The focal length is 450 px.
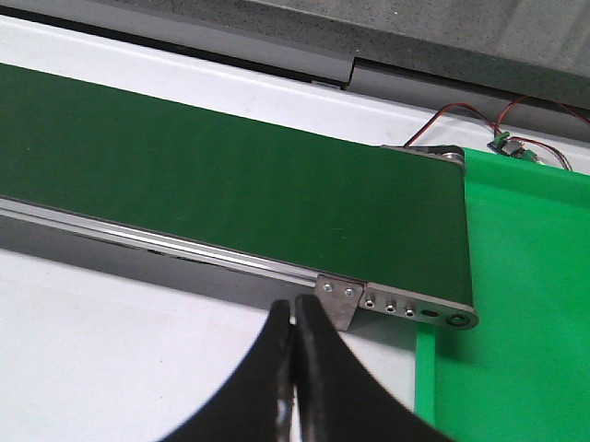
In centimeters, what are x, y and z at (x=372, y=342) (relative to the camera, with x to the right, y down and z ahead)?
(6.4, 10.4, 36.0)

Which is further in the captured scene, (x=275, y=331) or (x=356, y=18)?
(x=356, y=18)

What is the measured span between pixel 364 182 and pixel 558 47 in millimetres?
326

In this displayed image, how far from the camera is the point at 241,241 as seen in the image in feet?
1.063

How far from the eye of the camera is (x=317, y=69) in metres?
0.572

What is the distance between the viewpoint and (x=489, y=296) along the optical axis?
396 millimetres

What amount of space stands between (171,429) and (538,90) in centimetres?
49.5

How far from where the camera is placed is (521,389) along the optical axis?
34.3 cm

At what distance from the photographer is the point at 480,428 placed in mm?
322

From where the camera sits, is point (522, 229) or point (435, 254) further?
point (522, 229)

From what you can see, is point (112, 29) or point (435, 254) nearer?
point (435, 254)

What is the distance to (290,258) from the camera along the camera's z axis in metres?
0.320

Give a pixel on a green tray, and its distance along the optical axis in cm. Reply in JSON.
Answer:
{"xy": [516, 305], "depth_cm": 39.3}

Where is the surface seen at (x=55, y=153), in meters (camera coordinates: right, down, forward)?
(-0.183, -0.044, 0.355)

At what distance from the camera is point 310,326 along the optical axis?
0.095 m

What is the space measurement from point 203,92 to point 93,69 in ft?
0.434

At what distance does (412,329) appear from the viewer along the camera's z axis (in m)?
0.371

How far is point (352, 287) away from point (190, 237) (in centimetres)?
11.9
